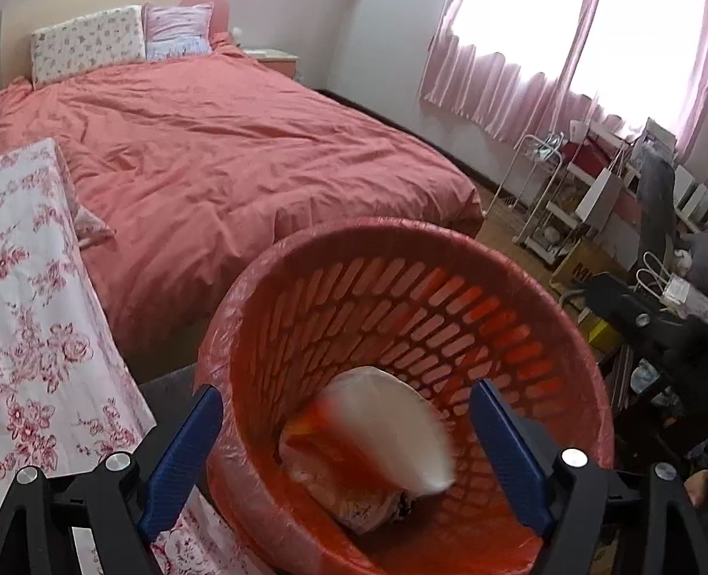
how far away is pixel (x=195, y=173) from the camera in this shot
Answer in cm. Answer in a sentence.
From where the picture was taken, pixel (x=195, y=173) is about 72.1 cm away.
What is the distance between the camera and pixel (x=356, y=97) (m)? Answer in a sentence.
The depth of pixel (x=356, y=97) is 2.741 m.
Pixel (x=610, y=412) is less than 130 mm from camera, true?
no
